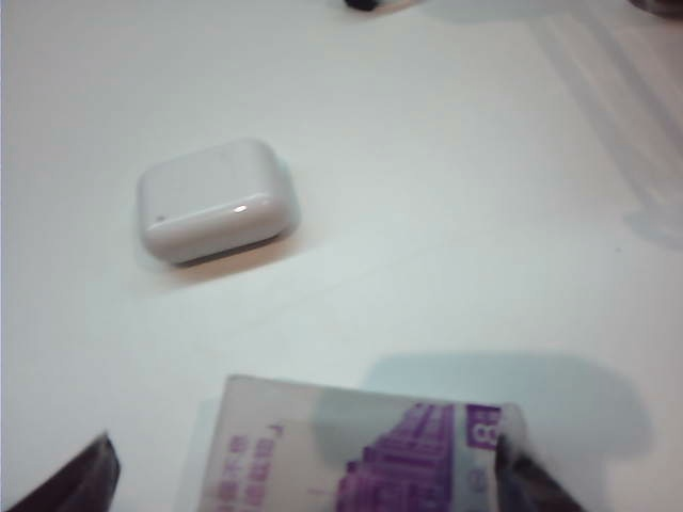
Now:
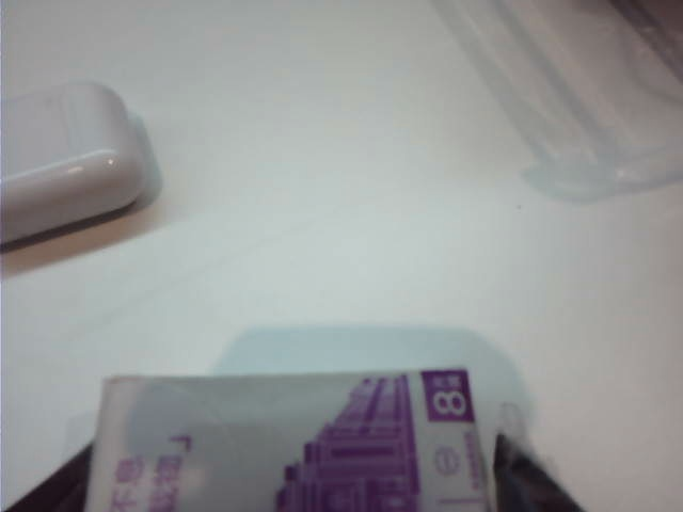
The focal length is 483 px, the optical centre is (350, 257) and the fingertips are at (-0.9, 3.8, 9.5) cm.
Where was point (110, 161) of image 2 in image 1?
[265, 202]
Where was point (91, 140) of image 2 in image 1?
[251, 185]
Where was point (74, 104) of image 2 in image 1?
[239, 156]
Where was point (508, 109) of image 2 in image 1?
[615, 154]
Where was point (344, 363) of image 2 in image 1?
[449, 386]
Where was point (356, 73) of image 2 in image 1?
[472, 118]
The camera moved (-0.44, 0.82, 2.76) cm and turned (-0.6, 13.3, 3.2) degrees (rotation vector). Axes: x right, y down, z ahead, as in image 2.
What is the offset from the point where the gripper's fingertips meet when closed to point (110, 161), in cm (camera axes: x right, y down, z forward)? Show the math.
In image 1: (265, 202)
Lens distortion: small
Without the rotation = (265, 202) rotated by (0.6, -13.3, -3.2) degrees = (139, 201)
Parallax in y = 201 - 161 = 40 px
Pixels from centre = 201 - 257 = -56 px
Depth = (focal length * move down - pixels from centre * move ahead) / parallax = (483 * 0.82 - (-56) * 2.76) / 40 = (396.06 - (-154.56)) / 40 = 550.62 / 40 = 13.8 cm
Right of the camera = (x - centre x) * depth / focal length = (110 - 350) * 13.8 / 483 = -6.9 cm
Down from the camera = (y - centre y) * depth / focal length = (161 - 257) * 13.8 / 483 = -2.7 cm
Offset = (right, down, depth) - fingertips = (-6.9, -2.7, 13.8) - (-0.9, 3.8, 9.5) = (-6.0, -6.5, 4.3) cm
Would closing now pinch that exact spot? no
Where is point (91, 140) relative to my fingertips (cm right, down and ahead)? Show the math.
In image 1: (251, 185)
Lens distortion: small
Without the rotation = (251, 185) rotated by (0.6, -13.3, -3.2) degrees = (121, 183)
Parallax in y = 183 - 140 = 43 px
Pixels from centre = 183 - 257 = -74 px
Depth = (focal length * move down - pixels from centre * move ahead) / parallax = (483 * 0.82 - (-74) * 2.76) / 43 = (396.06 - (-204.24)) / 43 = 600.3 / 43 = 14.0 cm
Right of the camera = (x - centre x) * depth / focal length = (91 - 350) * 14.0 / 483 = -7.5 cm
Down from the camera = (y - centre y) * depth / focal length = (140 - 257) * 14.0 / 483 = -3.4 cm
Offset = (right, down, depth) - fingertips = (-7.5, -3.4, 14.0) - (-0.9, 3.8, 9.5) = (-6.6, -7.2, 4.5) cm
Would closing now pinch that exact spot? no
